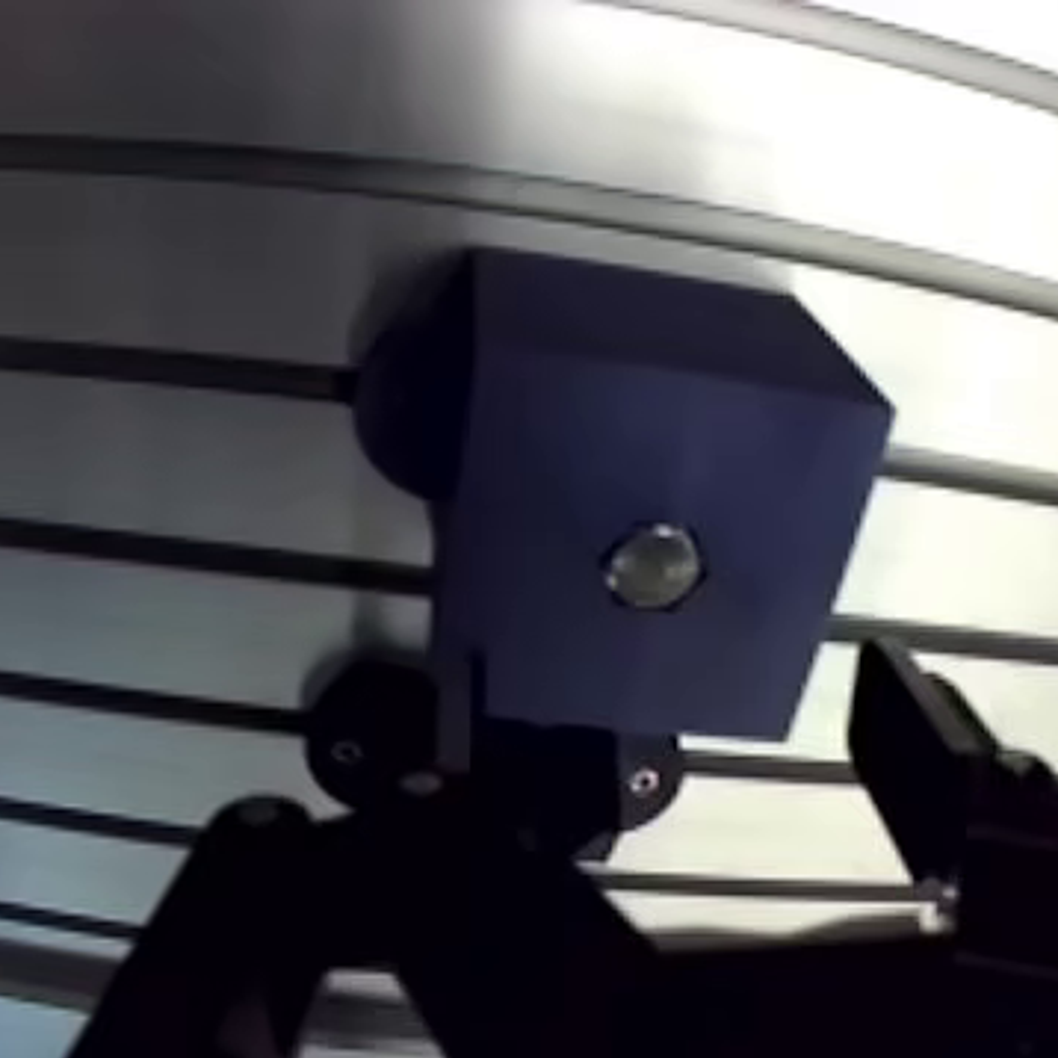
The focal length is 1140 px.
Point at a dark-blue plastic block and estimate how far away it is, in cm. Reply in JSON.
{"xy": [707, 400], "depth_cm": 18.8}
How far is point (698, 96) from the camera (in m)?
0.226
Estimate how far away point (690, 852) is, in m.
0.337
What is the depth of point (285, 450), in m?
0.269
